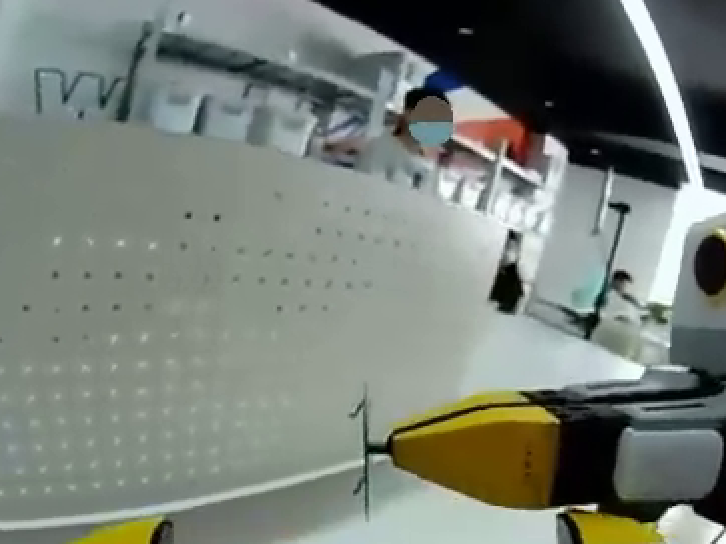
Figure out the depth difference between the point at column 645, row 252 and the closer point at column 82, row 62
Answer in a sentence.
Relative to the camera, the point at column 645, row 252 is deeper than the point at column 82, row 62 by 2.38 metres.
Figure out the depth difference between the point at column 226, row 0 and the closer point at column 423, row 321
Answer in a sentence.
Relative to the camera, the point at column 226, row 0 is deeper than the point at column 423, row 321 by 1.84 metres.
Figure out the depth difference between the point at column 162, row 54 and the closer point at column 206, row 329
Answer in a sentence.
Relative to the camera, the point at column 162, row 54 is deeper than the point at column 206, row 329 by 1.76 metres.
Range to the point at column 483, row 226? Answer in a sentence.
The estimated depth of the point at column 483, row 226 from the camera is 0.57 metres.
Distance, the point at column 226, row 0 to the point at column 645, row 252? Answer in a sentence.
The vector from the point at column 226, row 0 to the point at column 645, row 252 has a length of 4.99 metres.
